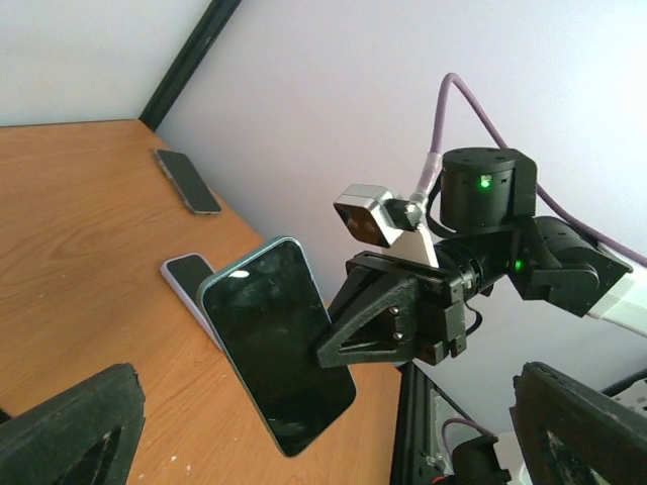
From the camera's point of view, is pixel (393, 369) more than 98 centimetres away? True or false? False.
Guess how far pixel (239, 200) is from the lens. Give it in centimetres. Approx. 80.2 centimetres.
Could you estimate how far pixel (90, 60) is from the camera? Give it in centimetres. Approx. 54.7 centimetres.
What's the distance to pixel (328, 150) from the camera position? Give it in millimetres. Approx. 729 millimetres.
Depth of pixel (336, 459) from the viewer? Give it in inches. Approx. 20.2 inches.
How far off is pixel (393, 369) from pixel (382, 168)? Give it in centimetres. Approx. 38.5 centimetres.
